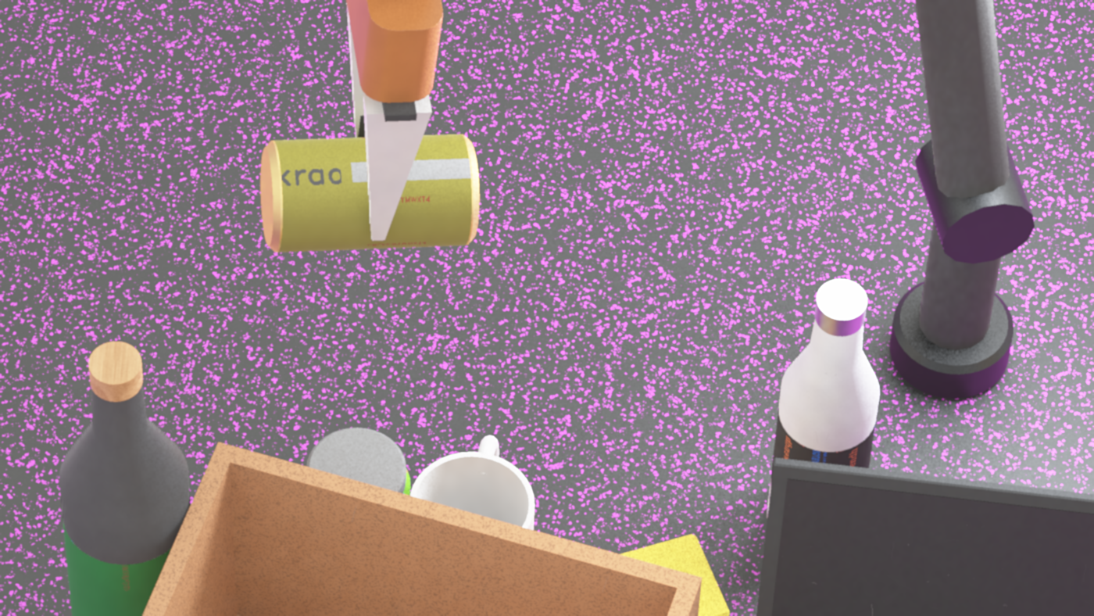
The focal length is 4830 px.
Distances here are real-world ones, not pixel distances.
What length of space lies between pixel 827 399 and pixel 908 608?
13.8cm

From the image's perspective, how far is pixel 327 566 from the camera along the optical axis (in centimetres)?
292.2

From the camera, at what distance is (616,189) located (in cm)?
320.7

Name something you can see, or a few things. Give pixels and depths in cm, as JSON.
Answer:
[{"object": "can", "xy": [336, 195], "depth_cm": 282.3}]

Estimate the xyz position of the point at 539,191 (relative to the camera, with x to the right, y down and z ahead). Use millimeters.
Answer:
(-5, -77, 3204)

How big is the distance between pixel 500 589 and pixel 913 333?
374mm

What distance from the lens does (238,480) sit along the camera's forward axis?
2877 mm

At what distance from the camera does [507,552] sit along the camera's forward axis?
2847 millimetres

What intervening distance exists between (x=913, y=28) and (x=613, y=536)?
0.467 meters

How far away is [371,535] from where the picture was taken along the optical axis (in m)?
2.878

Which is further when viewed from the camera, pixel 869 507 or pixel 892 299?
pixel 892 299

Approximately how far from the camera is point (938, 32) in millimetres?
2829

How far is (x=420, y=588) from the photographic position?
2908mm

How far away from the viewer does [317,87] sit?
3251mm

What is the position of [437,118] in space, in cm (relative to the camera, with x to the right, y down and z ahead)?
(-7.3, -12.7, 323.8)

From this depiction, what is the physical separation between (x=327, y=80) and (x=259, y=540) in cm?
44.5

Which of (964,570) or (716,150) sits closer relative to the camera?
(964,570)
